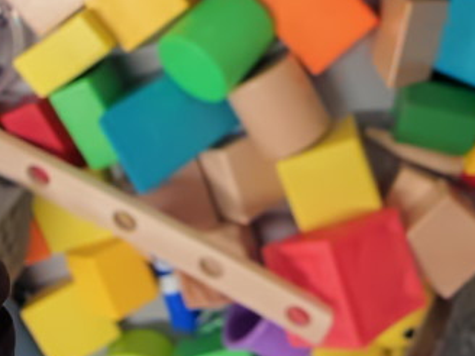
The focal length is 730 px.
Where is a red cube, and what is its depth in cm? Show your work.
Position in the image: (358, 265)
Endpoints: (328, 227), (367, 343)
Apparent span = √((367 - 328)² + (343 - 227)²) = 122 px
Actual span ≈ 5.8 cm
Depth = focal length × actual span / apparent span = 730 × 5.8 / 122 = 34.7 cm
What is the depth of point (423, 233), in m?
0.389
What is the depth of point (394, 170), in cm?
42.8
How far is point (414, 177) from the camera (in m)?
0.406
